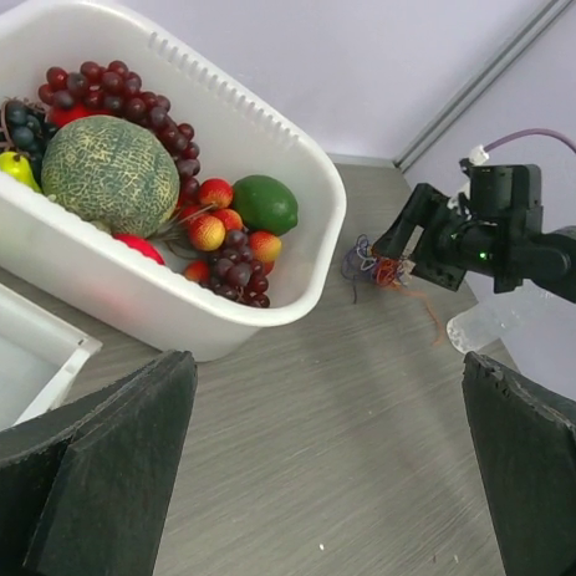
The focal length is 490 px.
Which do the jaws come closer to, the white basket near [1, 59] or the white tray near [11, 360]?
The white tray
